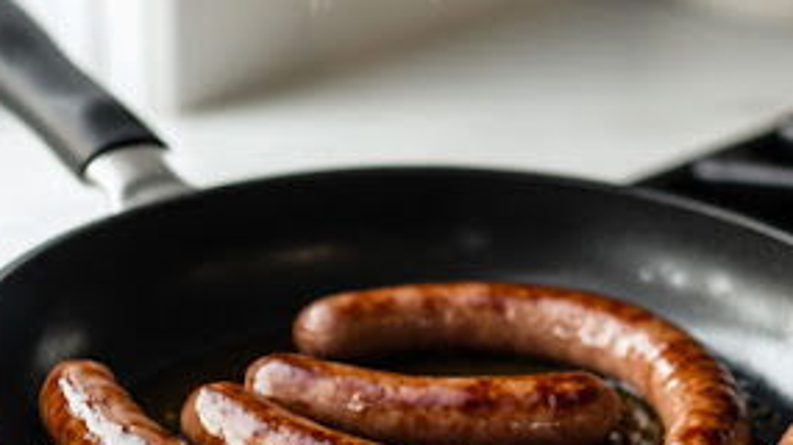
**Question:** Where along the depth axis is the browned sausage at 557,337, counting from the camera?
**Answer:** about 40.2 in

